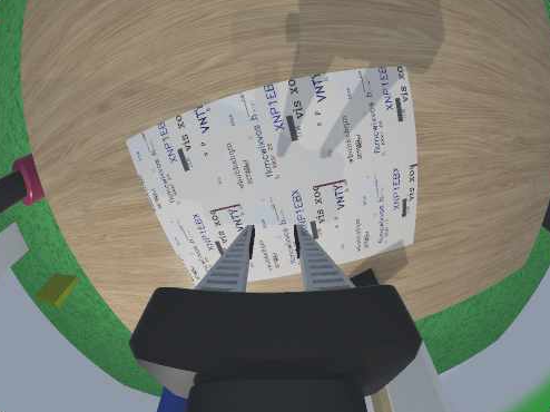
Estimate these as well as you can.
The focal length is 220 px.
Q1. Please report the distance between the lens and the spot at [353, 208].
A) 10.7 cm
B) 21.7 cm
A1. B) 21.7 cm

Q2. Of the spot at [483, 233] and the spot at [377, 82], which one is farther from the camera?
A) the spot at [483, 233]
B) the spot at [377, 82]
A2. A) the spot at [483, 233]

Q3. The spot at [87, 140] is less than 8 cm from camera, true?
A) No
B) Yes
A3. A) No

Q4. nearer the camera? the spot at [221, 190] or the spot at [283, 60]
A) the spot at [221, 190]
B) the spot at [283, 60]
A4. B) the spot at [283, 60]

